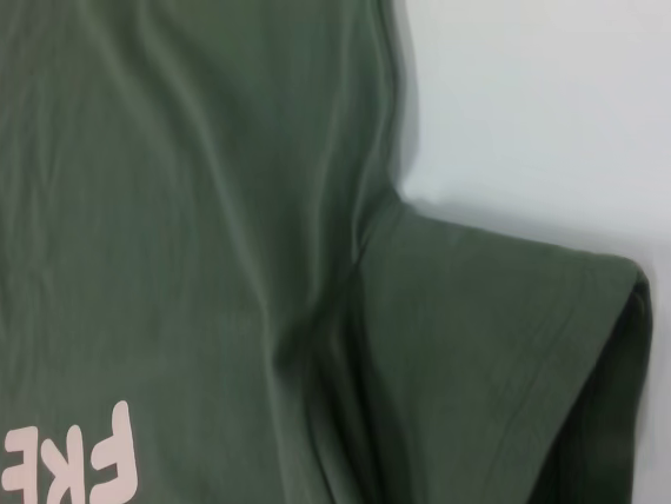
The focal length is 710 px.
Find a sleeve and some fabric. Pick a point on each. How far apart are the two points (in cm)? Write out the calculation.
Sleeve: at (510, 344), depth ≈ 22.8 cm
Fabric: at (204, 350), depth ≈ 31.4 cm
Gap across the image ≈ 11.0 cm
Depth gap = 31.4 - 22.8 = 8.6 cm
Straight-line distance = √(gap across the image² + depth gap²) = √(11.0² + 8.6²) = 14.0 cm
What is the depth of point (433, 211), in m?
0.257
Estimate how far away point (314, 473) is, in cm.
25.0
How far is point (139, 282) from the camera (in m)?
0.351
